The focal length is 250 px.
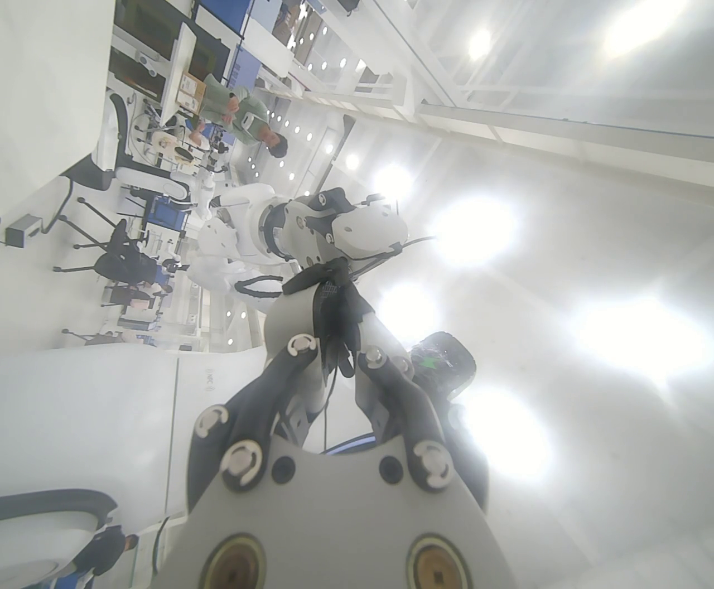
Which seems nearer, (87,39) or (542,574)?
(87,39)

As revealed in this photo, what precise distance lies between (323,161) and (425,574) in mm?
6406

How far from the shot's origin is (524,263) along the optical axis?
2363 mm

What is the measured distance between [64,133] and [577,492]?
3013mm

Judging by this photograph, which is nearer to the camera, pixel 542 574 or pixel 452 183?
pixel 542 574

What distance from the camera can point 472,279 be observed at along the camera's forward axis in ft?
8.894

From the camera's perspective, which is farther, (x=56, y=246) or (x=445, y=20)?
(x=445, y=20)

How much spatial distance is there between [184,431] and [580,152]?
2.925 metres

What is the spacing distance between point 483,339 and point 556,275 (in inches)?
33.13

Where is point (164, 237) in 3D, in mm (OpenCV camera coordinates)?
(-2556, -782, 3549)

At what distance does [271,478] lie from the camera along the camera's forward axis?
65 mm

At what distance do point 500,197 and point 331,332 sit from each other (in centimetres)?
318.9

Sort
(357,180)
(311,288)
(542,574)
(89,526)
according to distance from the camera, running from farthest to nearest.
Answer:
1. (357,180)
2. (542,574)
3. (89,526)
4. (311,288)

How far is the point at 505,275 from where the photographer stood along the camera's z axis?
8.094 ft

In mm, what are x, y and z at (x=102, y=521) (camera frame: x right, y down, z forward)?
(-244, 233, 253)

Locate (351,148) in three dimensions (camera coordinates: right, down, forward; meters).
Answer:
(0.160, -2.952, 5.095)

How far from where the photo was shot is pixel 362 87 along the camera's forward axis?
4.365 m

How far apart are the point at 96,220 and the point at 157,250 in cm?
99.1

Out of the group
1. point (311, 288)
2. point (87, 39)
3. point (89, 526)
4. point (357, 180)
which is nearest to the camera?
point (311, 288)

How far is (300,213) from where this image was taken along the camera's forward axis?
209 millimetres

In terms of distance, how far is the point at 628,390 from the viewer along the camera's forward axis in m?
1.724

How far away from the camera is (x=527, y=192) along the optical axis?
248.2cm

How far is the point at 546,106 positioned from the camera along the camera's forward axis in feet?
7.566
